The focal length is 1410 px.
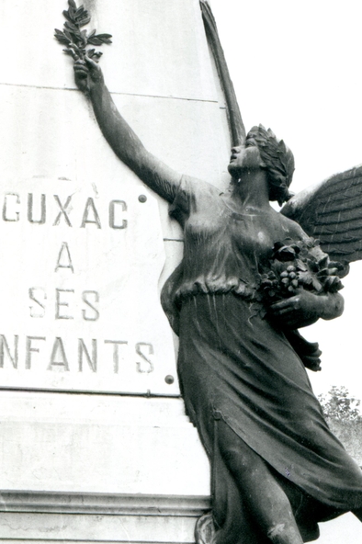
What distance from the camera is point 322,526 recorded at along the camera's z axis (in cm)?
1124

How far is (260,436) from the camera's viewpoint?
23.9 ft

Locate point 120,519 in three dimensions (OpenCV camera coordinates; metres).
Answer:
(-0.31, 1.26, 7.13)

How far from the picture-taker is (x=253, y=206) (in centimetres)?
786

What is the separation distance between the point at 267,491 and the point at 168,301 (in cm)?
123

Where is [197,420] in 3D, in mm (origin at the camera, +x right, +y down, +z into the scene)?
(85, 780, 7393)

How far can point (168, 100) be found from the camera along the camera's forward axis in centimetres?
816

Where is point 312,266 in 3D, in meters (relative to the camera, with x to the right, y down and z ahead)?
(0.70, -0.03, 7.52)

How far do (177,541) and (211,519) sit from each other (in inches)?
8.2

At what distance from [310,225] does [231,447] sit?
64.3 inches

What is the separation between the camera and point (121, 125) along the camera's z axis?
313 inches

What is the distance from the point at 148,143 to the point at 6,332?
141 cm

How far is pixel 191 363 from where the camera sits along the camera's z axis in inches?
296

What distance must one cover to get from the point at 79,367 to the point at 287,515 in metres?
1.35

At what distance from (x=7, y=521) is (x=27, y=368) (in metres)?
0.83

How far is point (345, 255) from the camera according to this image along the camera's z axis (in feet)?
27.3

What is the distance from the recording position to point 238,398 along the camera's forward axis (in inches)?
291

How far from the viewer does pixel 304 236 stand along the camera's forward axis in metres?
7.84
